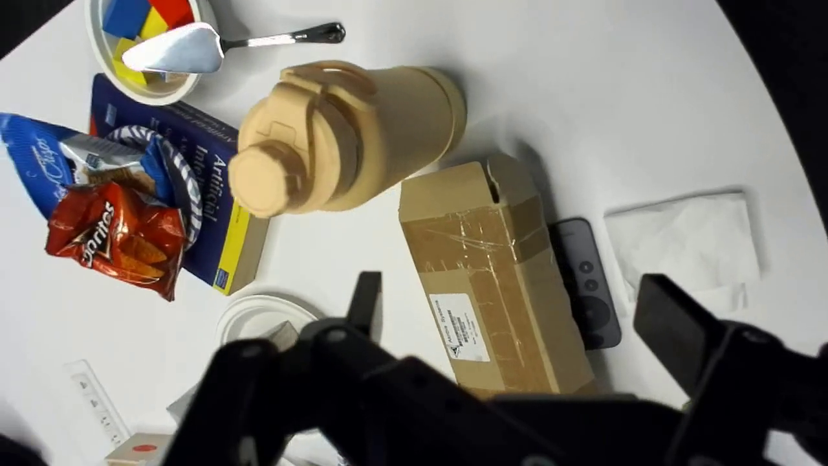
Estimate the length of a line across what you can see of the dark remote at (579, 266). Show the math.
Real size ~ 14.0 cm
Edges: (566, 220), (604, 348)
Size in pixels = sqrt((604 - 566)**2 + (348 - 220)**2) = 134 px
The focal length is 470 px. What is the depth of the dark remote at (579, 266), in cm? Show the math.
Depth = focal length * real size / size in pixels = 470 * 14.0 / 134 = 49.1 cm
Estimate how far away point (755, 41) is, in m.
0.37
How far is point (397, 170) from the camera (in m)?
0.34
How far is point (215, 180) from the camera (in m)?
0.55
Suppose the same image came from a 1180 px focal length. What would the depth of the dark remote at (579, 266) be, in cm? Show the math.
Depth = focal length * real size / size in pixels = 1180 * 14.0 / 134 = 123.3 cm
